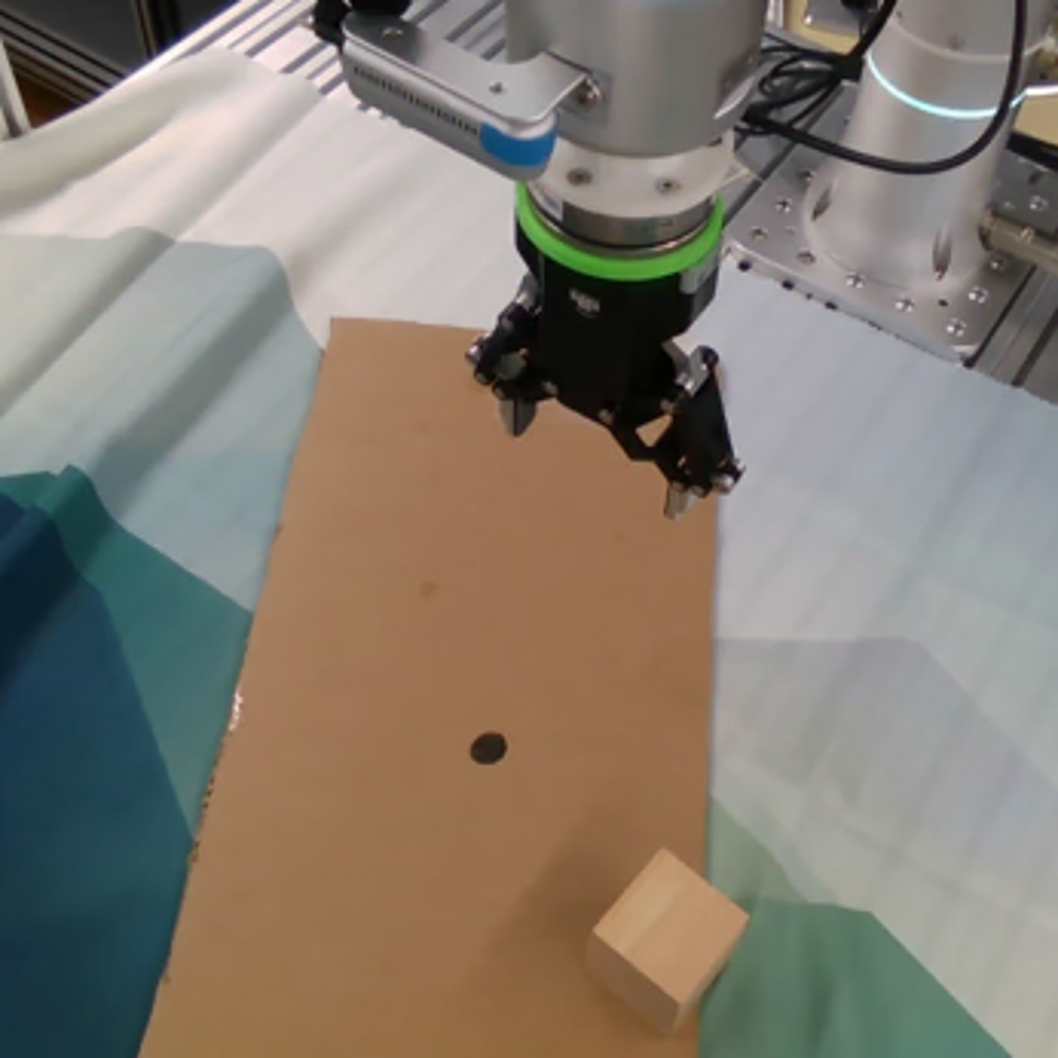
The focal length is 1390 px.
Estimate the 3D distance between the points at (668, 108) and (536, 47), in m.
0.052
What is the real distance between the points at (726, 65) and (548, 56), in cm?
6.4
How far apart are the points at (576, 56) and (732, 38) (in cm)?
5.6
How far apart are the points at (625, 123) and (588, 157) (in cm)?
2.3
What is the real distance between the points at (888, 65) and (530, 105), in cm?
56.5
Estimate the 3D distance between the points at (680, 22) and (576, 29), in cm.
3.7
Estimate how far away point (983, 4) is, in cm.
94.9
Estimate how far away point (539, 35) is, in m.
0.496
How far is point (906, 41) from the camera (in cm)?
99.6
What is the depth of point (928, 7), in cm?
96.7
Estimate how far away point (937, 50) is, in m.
0.984
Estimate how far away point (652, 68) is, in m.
0.491
